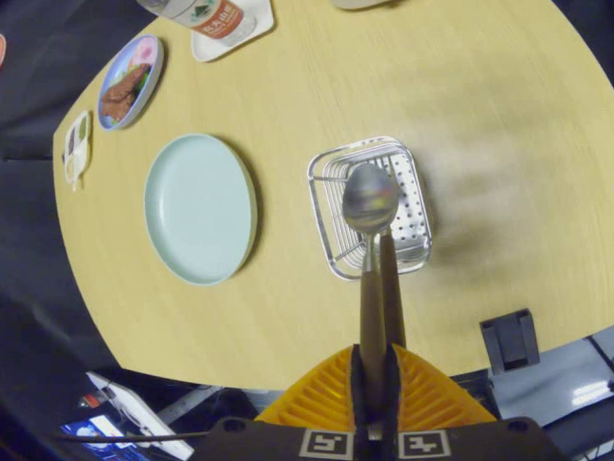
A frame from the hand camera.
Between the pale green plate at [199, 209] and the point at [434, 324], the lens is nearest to the point at [434, 324].
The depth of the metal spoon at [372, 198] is seven inches.
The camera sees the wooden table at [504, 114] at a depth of nine inches.
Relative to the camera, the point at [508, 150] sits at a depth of nine inches.
